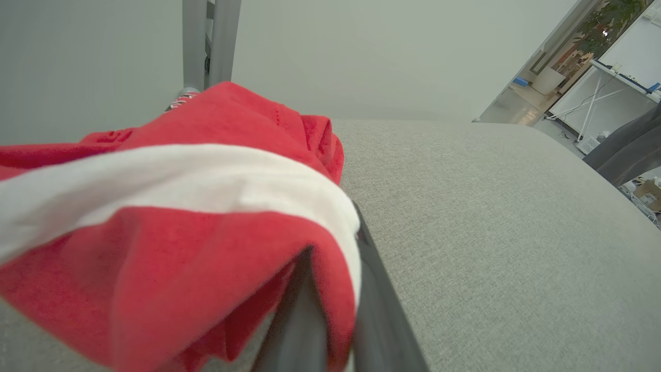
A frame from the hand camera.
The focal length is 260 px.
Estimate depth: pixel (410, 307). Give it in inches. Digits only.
6.3
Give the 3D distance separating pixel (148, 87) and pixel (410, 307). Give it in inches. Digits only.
20.1
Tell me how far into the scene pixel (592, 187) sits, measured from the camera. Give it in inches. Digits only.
19.1
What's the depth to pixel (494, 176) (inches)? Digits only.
13.5
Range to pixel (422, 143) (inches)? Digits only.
13.6
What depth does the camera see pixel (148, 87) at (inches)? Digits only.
16.7
